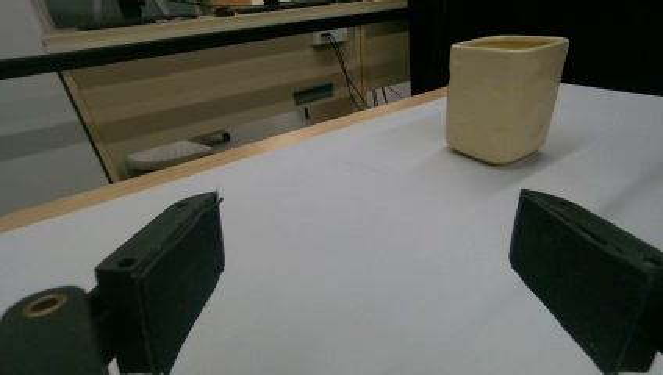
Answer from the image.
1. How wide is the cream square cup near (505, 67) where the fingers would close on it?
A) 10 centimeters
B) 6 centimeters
A
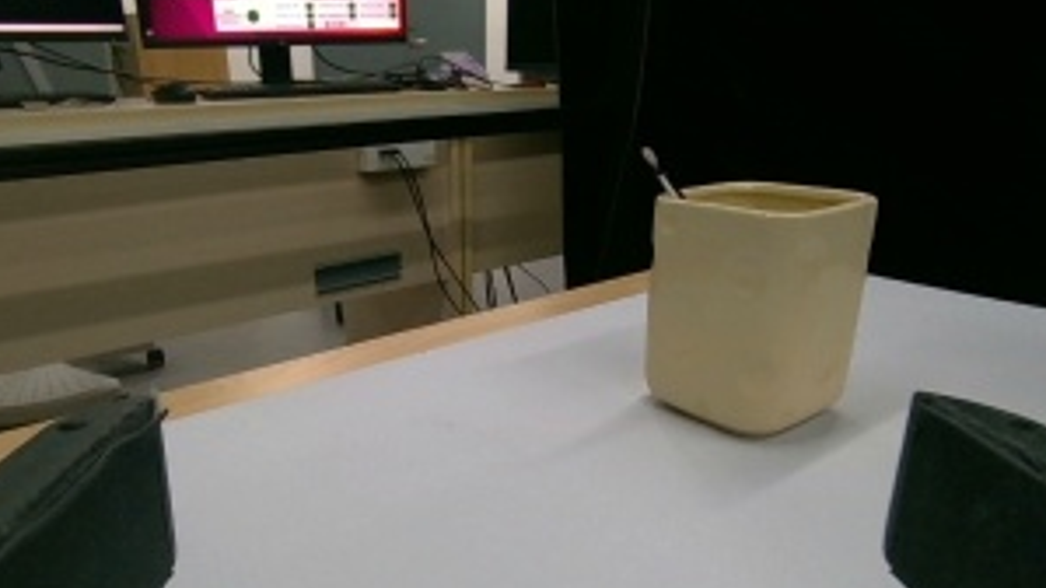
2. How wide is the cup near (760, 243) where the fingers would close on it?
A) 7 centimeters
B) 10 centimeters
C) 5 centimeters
B
